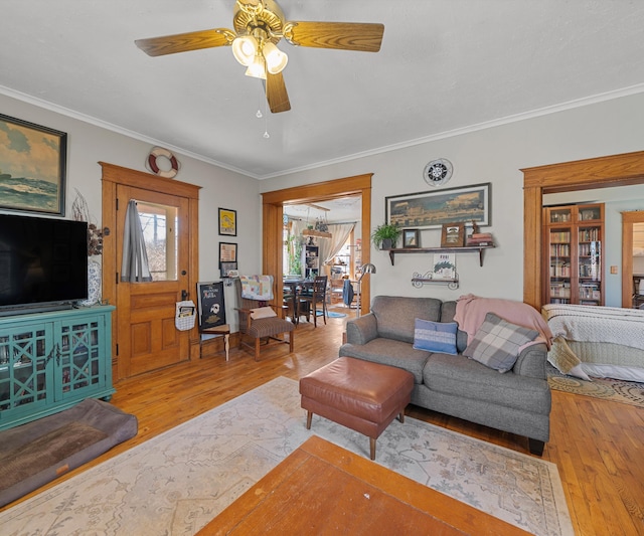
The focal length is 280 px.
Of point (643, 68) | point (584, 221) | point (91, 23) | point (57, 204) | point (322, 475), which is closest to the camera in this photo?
point (322, 475)

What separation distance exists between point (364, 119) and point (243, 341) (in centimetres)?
351

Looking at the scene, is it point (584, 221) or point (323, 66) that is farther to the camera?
point (584, 221)

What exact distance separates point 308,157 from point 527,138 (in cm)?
249

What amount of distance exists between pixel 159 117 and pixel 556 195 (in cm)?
659

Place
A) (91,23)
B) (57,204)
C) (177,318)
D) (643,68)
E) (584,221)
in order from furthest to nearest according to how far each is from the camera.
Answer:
(584,221) → (177,318) → (57,204) → (643,68) → (91,23)

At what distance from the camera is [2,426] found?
2.14 m

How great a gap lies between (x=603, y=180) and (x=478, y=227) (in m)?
1.03

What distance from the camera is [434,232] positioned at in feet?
10.7

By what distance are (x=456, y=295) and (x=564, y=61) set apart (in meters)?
2.10

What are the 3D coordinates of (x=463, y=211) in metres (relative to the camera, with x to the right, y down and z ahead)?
(1.54, -0.61, 3.08)

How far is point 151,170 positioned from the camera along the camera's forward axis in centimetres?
337

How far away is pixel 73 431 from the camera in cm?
215

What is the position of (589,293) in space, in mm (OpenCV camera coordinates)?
(5073, 478, 5387)

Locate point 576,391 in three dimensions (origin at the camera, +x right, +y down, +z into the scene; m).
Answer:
(2.53, 1.23, 2.83)

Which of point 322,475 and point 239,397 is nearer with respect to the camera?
point 322,475

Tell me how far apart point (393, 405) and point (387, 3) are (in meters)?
2.49

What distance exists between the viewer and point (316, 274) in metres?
9.17

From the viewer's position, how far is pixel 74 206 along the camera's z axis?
9.18 feet

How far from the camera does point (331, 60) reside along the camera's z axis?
2.03m

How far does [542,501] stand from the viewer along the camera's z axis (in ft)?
5.15

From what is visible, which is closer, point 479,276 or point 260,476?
point 260,476

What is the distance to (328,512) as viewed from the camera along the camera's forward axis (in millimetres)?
1027
